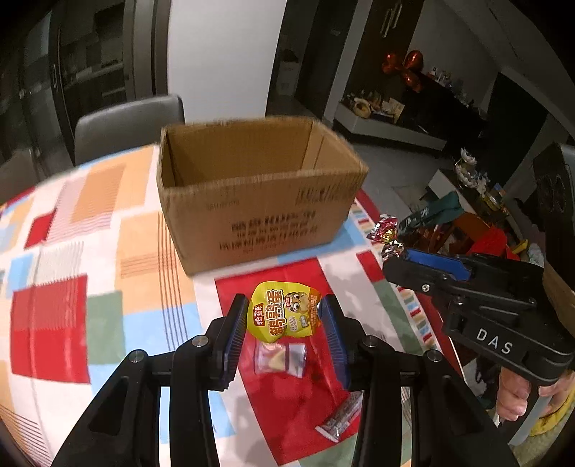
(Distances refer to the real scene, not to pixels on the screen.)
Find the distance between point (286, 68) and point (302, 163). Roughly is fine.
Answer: Around 328 centimetres
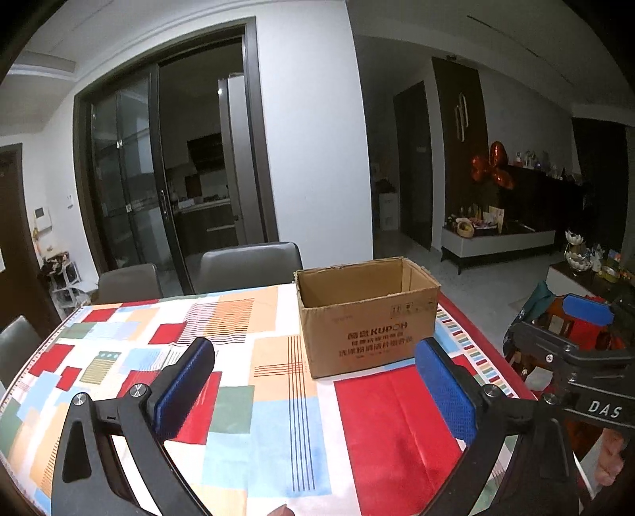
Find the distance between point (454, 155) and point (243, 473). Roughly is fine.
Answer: Around 282 centimetres
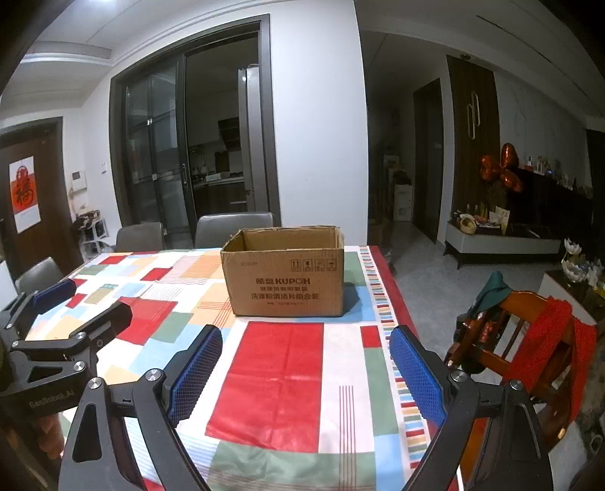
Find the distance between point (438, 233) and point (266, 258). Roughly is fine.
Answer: Around 278 centimetres
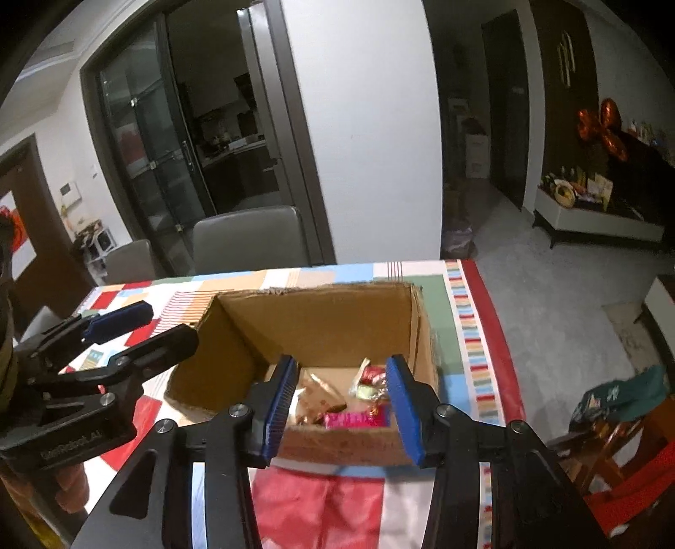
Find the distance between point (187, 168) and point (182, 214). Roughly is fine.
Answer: Around 37 centimetres
